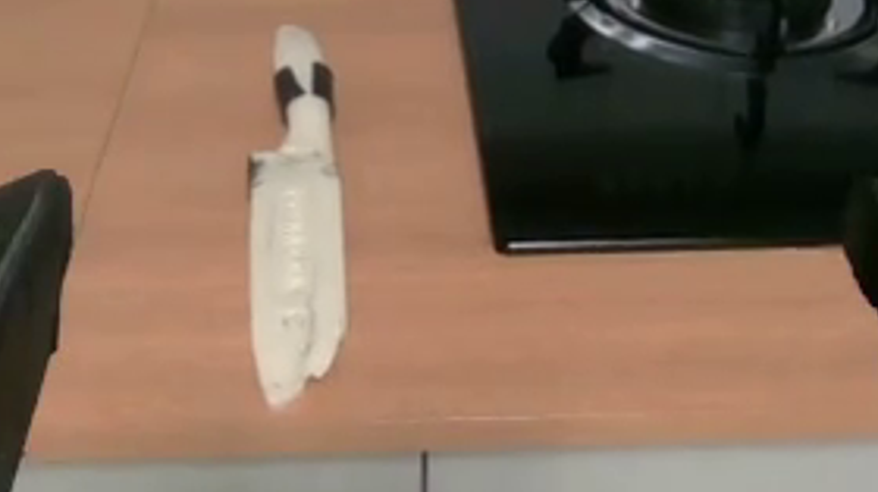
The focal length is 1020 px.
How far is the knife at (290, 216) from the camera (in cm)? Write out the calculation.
True size ≈ 4.3 cm
Edges: (249, 216), (343, 216)
Apparent size = 343 − 249 = 94 px
Distance from the camera = focal length × true size / apparent size = 1020 × 4.3 / 94 = 46.7 cm
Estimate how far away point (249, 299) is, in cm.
43.9
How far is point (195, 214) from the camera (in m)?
0.48
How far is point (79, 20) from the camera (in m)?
0.62
